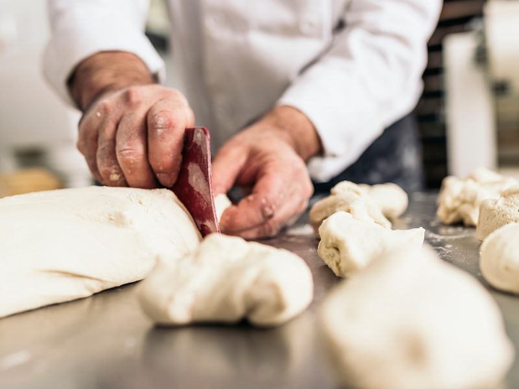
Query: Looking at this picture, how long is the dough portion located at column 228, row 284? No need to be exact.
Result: Best guess, 11 centimetres.
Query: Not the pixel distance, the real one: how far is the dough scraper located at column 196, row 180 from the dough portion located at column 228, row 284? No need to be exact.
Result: That's roughly 18 centimetres.
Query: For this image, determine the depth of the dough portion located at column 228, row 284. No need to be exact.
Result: 50 centimetres, roughly.
